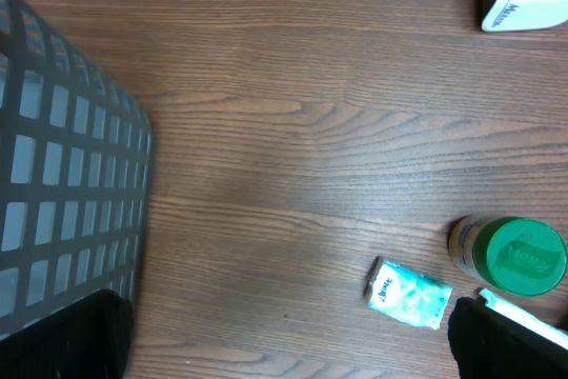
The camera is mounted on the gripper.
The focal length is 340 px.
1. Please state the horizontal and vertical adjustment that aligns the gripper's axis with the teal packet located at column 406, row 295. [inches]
To center the teal packet located at column 406, row 295 on the tool axis, the gripper moves 4.7 in right and 6.8 in down.
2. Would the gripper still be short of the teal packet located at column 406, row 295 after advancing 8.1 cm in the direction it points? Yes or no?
Yes.
